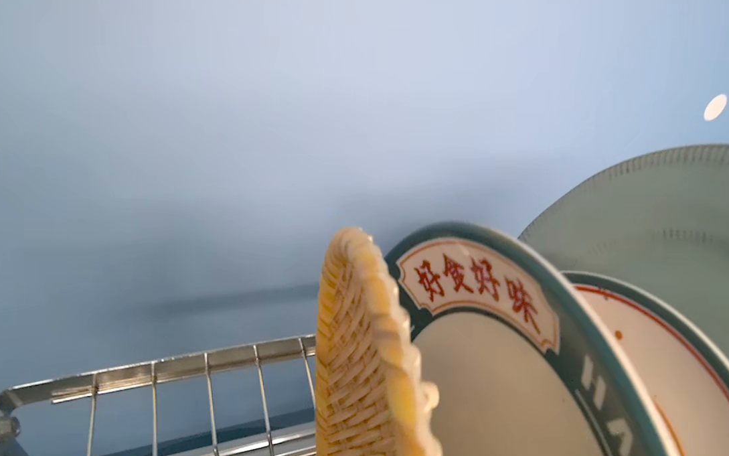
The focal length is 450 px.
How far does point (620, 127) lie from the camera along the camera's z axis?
0.41 metres

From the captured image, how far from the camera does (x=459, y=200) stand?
0.40 metres

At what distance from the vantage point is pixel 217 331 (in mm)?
409

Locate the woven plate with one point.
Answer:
[367, 432]

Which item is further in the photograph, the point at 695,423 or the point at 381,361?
the point at 695,423

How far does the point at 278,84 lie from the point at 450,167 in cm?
14.5

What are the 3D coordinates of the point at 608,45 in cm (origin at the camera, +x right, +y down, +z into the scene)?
(19.5, -13.3, 35.9)

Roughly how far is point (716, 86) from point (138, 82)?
482mm

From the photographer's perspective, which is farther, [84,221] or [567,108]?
[567,108]

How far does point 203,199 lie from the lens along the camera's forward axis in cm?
34.3

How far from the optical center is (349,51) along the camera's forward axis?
31.3cm

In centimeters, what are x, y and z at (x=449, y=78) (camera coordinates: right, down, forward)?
(6.3, -9.7, 33.9)

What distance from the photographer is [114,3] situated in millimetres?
273

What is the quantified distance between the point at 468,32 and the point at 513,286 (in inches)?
10.19

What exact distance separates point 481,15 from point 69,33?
232mm

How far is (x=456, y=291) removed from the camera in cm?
13.4

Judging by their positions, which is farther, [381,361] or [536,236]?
[536,236]

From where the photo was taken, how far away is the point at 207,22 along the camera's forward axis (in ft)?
0.94
